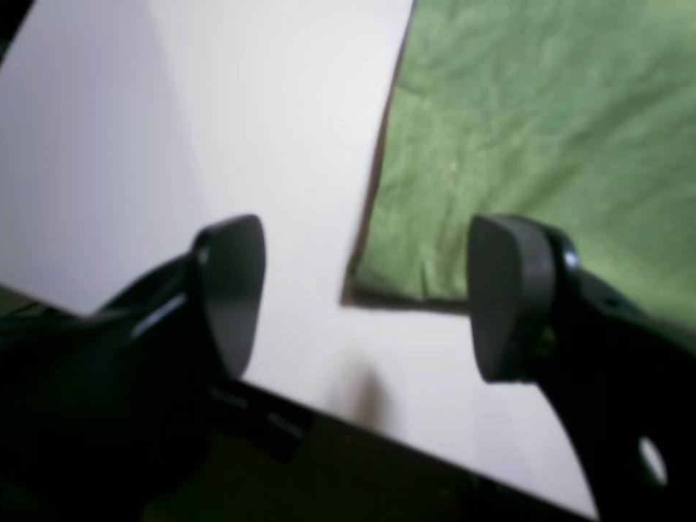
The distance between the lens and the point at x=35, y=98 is 211mm.
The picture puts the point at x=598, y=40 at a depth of 189mm.
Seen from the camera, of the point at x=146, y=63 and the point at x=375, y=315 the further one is the point at x=146, y=63.
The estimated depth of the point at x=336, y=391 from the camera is 177mm.
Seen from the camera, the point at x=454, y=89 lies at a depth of 191mm.
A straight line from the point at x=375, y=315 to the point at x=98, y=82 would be 185mm long.
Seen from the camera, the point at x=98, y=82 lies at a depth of 209mm.
